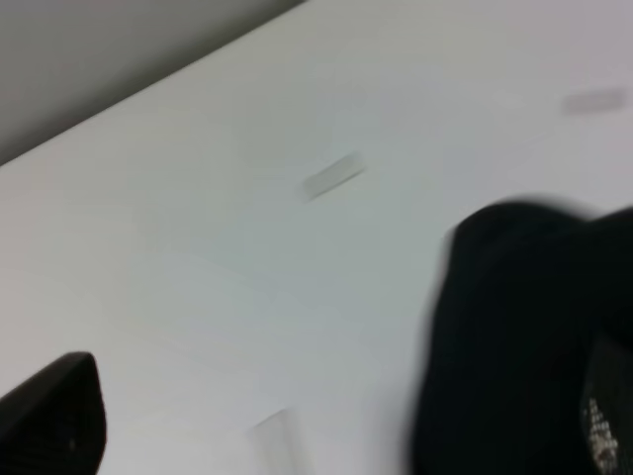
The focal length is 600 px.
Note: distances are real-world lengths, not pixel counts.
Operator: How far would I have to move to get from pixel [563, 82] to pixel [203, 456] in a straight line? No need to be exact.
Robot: Just about 25 cm.
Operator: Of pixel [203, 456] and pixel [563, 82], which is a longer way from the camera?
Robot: Pixel [563, 82], I'd say.
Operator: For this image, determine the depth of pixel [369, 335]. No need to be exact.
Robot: Pixel [369, 335] sits about 27 cm away.
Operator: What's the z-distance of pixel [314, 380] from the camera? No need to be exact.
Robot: I'd estimate 26 cm.
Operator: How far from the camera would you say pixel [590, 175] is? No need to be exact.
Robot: Its depth is about 28 cm.
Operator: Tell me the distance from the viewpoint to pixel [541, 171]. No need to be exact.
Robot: It's 29 cm away.
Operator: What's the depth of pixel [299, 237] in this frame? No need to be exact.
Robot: I'd estimate 30 cm.
